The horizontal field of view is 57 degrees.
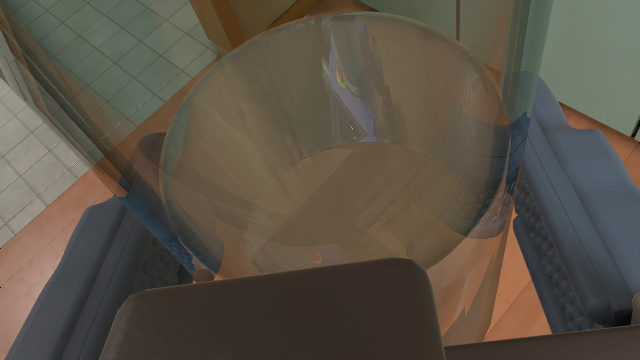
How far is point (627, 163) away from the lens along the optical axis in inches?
48.68

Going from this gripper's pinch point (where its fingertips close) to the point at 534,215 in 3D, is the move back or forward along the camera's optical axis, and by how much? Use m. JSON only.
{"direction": "back", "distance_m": 0.033}

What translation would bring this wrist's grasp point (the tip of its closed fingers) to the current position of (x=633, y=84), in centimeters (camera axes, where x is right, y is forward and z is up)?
(56.9, 91.6, 16.6)

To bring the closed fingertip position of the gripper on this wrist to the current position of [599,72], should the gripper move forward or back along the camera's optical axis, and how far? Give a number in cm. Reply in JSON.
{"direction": "forward", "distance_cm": 95.3}

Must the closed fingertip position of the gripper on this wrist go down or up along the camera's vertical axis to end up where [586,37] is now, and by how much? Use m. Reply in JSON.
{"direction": "up", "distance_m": 0.252}

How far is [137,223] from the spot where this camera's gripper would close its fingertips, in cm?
5.8

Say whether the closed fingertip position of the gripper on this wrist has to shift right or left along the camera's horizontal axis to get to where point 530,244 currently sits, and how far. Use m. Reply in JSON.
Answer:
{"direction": "right", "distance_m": 0.041}

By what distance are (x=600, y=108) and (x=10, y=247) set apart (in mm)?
1382

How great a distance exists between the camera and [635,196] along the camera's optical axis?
0.100 metres

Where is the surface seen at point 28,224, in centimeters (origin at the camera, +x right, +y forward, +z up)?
(-72.7, 146.3, -11.1)

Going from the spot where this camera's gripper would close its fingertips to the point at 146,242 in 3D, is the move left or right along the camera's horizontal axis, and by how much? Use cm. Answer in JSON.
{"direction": "left", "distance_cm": 4.1}

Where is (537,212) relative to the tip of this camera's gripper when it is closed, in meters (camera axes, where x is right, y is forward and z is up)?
(0.039, -0.038, -0.015)

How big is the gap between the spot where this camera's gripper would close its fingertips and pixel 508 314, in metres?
1.066

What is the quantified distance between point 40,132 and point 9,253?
1.192 ft

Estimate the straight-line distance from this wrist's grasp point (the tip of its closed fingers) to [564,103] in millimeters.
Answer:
1214

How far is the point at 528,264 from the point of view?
4.93 inches

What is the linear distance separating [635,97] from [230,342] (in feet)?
3.975

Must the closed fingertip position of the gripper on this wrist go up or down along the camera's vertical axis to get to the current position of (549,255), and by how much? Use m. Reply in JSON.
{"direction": "down", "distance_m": 0.023}

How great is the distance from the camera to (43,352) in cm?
9.8

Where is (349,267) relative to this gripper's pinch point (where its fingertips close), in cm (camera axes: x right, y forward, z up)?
(-0.2, -10.2, -1.7)
